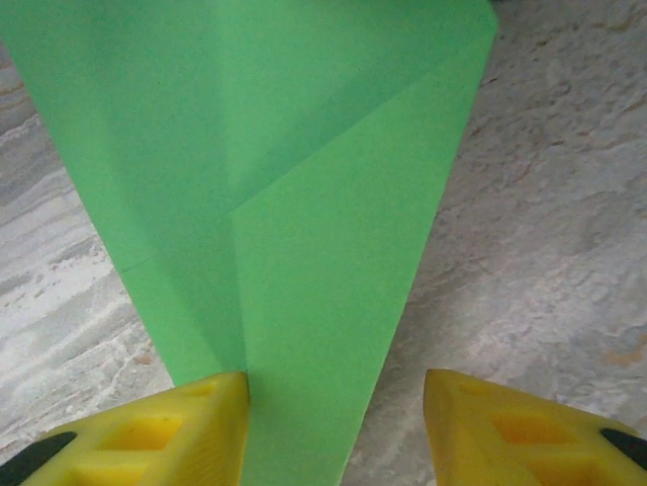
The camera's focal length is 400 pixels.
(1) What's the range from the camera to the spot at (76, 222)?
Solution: Roughly 4.3 inches
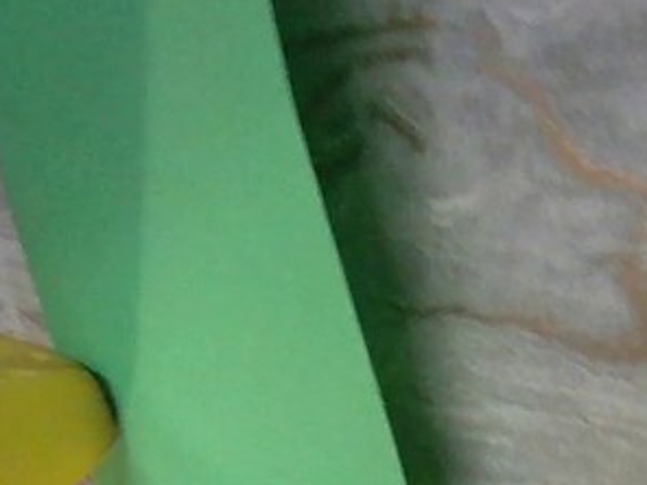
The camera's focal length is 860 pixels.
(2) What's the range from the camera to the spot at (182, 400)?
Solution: Roughly 5.0 inches
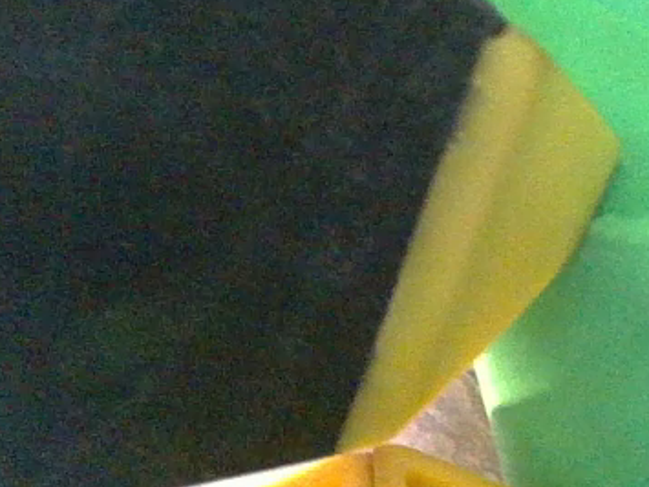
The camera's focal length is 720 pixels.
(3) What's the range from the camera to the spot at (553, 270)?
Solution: Roughly 2.9 inches
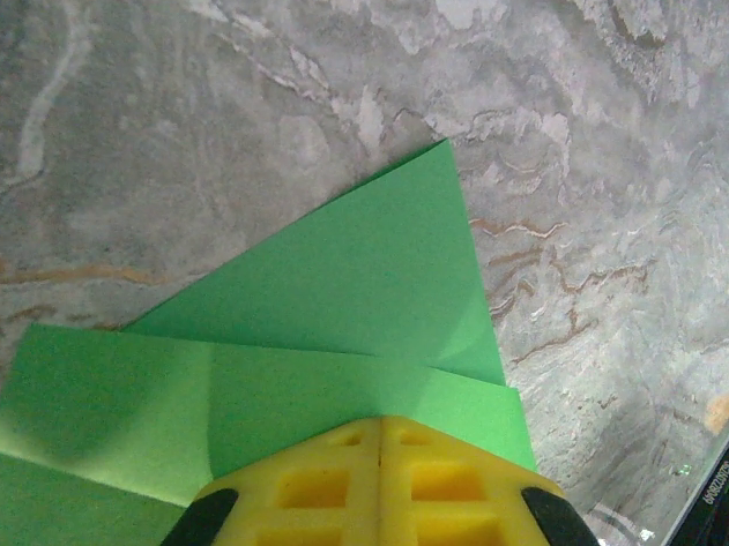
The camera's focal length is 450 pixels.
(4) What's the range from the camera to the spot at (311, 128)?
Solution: Roughly 2.8 inches
